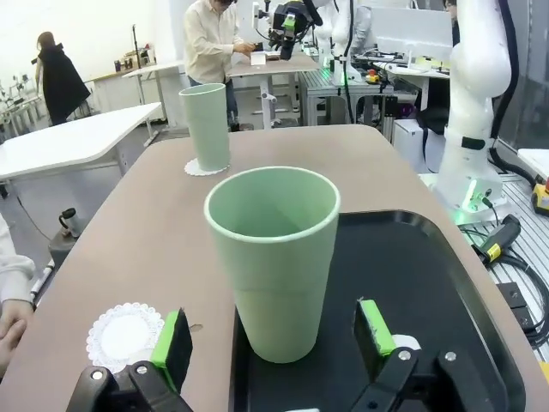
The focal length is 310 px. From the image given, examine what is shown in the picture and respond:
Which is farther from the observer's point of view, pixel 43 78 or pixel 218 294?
pixel 43 78

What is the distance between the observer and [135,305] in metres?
0.328

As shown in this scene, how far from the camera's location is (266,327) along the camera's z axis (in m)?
0.221

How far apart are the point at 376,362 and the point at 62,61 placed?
4.103m

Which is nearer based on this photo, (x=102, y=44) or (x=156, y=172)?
(x=156, y=172)

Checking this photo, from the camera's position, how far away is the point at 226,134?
580mm

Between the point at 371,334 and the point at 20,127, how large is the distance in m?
5.778

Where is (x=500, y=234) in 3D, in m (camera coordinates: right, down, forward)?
(0.464, 0.052, 0.514)

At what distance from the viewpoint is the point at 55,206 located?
7.885ft

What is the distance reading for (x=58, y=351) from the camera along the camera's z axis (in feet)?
0.882

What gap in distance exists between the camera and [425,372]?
9.1 centimetres

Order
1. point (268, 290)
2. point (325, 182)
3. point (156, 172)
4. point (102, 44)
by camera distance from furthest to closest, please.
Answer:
point (102, 44)
point (156, 172)
point (325, 182)
point (268, 290)

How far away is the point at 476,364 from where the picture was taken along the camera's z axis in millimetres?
225

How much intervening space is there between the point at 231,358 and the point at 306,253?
14.2 centimetres

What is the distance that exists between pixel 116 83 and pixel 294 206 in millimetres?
4205

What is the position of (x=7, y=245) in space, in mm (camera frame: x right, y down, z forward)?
(-470, 65, 405)

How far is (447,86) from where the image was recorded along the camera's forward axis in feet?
6.277

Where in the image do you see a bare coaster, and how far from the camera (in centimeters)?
(124, 336), 29.2 centimeters
